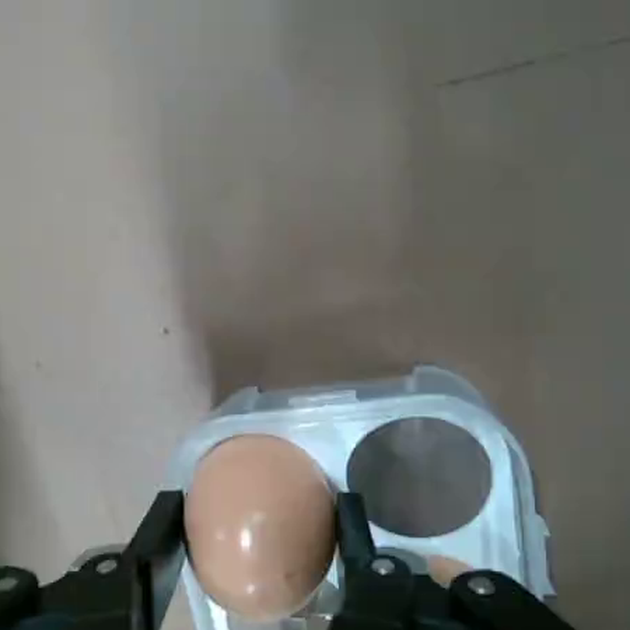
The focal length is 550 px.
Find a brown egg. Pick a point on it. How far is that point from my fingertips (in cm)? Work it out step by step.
Where the fingertips would meet: pixel (262, 520), depth ≈ 15.6 cm
Brown egg: pixel (258, 525), depth ≈ 13.1 cm
Ahead = object depth - fingertip depth = 13.1 - 15.6 = -2.5 cm
Right of the fingertips ≈ 0.0 cm
Down from the fingertips ≈ -0.7 cm
Total distance = √(ahead² + right² + down²) = √((-2.5)² + 0.0² + (-0.7)²) = 2.6 cm
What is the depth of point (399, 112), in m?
0.156
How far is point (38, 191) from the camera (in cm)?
17.9
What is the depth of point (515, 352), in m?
0.168
